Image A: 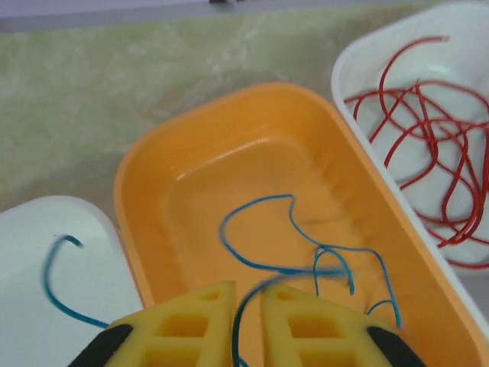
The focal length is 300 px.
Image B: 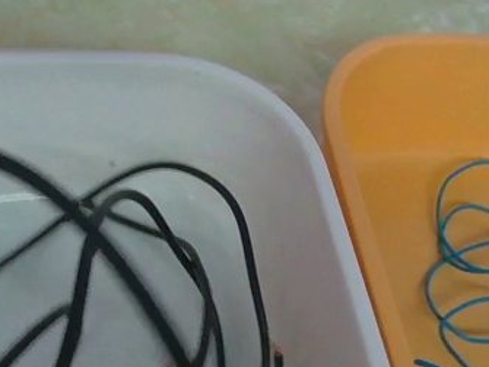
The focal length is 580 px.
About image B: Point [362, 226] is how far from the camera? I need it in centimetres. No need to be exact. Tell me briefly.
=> About 17 cm from the camera.
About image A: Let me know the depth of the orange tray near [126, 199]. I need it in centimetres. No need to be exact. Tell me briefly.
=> It's 20 cm away.
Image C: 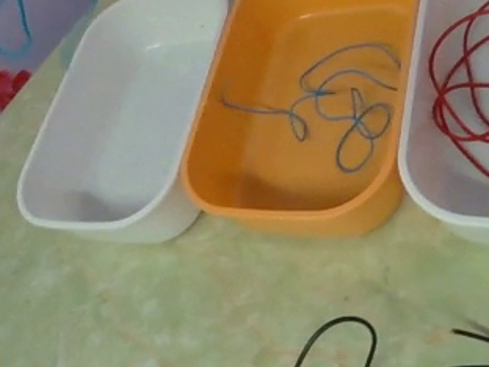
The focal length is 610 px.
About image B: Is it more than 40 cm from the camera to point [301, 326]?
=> No
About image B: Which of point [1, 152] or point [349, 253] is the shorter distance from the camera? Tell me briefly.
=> Should be point [349, 253].
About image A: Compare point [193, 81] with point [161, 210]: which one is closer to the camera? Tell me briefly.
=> Point [161, 210], it seems.
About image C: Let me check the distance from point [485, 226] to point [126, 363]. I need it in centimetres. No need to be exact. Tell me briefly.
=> About 29 cm, straight-line.
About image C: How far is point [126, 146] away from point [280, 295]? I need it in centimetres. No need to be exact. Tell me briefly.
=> I get 23 cm.
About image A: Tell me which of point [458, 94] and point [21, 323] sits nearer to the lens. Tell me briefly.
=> Point [21, 323] is closest.
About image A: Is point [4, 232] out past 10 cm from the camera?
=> Yes
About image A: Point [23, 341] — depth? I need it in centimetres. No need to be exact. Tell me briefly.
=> It's about 23 cm away.
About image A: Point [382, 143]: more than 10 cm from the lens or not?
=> Yes
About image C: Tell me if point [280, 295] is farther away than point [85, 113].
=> No
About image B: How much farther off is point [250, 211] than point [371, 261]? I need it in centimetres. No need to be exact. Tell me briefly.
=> About 5 cm.
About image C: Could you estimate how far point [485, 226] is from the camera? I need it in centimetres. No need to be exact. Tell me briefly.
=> Depth: 34 cm.
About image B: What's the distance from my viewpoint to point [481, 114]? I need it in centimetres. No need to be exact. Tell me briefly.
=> That's 26 cm.
